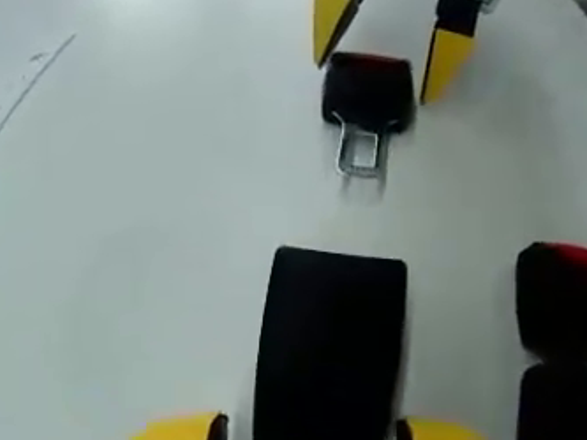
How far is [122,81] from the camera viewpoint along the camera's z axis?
24.5 centimetres

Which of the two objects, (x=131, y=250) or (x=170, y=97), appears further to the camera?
(x=170, y=97)

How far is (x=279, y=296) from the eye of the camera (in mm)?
123

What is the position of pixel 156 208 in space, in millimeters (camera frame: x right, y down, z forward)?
(-71, -6, 183)

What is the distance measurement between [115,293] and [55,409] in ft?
0.214

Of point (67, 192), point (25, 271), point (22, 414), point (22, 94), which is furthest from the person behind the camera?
point (22, 94)

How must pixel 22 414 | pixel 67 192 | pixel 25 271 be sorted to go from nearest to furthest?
1. pixel 22 414
2. pixel 25 271
3. pixel 67 192

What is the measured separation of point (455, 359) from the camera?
5.39 inches

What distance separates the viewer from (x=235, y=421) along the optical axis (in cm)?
13.0

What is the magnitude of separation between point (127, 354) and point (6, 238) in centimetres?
12.2

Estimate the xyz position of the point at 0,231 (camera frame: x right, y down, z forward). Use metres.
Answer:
(-0.187, 0.004, 0.185)

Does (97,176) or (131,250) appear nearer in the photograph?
(131,250)

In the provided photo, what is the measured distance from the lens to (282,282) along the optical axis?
12.6 centimetres

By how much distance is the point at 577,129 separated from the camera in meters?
0.200

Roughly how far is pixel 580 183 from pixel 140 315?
25.3cm

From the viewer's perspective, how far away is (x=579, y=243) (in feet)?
0.520

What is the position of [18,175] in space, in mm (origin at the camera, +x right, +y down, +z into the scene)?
(-192, -34, 209)

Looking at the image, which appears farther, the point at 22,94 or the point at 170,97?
the point at 22,94

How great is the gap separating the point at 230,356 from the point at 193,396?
23 millimetres

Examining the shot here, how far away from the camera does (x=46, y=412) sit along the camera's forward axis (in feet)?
0.422

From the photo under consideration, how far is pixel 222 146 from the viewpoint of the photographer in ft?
0.660

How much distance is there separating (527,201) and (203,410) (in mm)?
189

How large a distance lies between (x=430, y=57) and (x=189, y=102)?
14.8 cm
